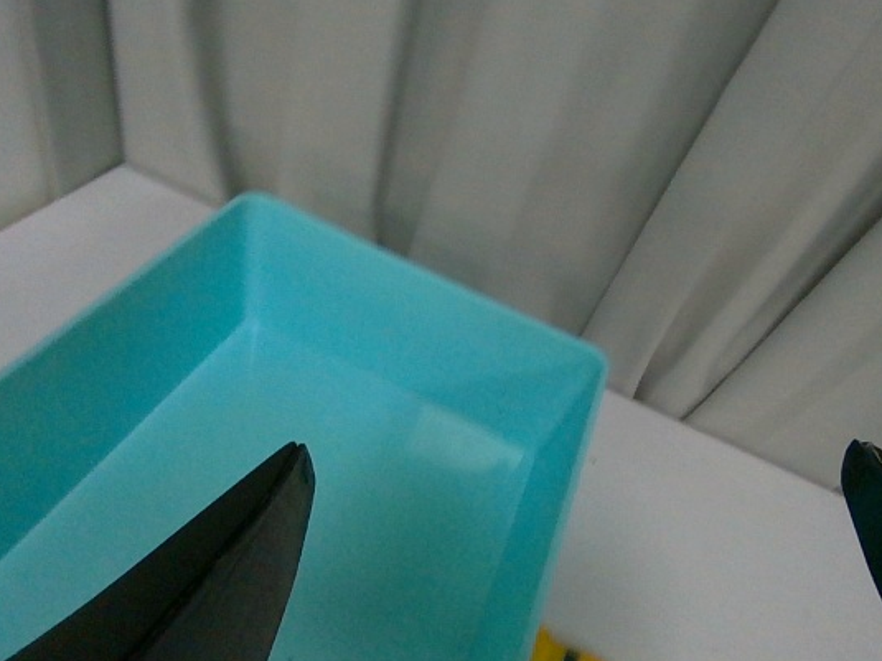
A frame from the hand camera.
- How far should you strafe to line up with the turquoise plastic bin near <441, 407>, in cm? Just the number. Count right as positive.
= -5.4
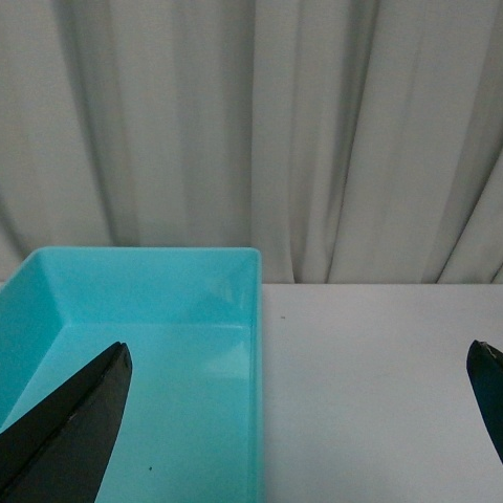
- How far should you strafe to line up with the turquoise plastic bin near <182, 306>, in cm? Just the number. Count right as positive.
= -9.1
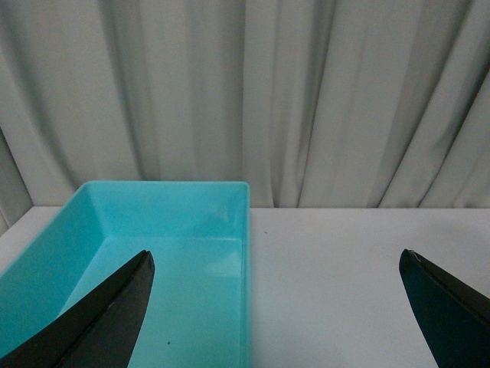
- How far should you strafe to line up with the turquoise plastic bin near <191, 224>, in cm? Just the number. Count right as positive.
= -9.1
